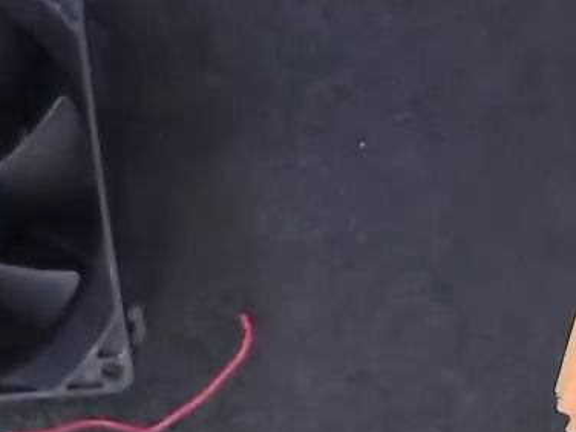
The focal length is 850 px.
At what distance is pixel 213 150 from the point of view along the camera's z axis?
0.20 metres

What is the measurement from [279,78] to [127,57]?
0.04 m

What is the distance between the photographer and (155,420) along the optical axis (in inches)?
8.11

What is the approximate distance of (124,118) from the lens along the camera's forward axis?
0.19 m

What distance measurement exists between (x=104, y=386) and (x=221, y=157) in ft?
0.20

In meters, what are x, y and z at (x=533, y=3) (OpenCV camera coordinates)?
(0.062, -0.052, 0.196)

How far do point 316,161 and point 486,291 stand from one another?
5.4cm

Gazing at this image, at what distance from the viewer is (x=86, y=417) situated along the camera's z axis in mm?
205

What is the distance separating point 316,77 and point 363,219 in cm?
3.6

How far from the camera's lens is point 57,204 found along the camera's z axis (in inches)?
6.74

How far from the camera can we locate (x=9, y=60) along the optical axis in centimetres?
16.6

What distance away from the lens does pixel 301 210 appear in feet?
0.66

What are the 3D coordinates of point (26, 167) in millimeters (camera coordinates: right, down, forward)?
(-54, -10, 168)

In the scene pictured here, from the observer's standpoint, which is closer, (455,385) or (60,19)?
(60,19)

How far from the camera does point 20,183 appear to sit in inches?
6.63

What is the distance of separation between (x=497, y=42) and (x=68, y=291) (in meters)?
0.12

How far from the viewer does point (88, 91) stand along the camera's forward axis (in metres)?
0.16

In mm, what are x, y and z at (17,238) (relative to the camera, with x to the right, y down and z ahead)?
(-57, 5, 172)

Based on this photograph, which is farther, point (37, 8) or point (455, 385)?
point (455, 385)

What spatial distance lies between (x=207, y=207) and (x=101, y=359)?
4.6 cm

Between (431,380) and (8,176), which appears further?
(431,380)
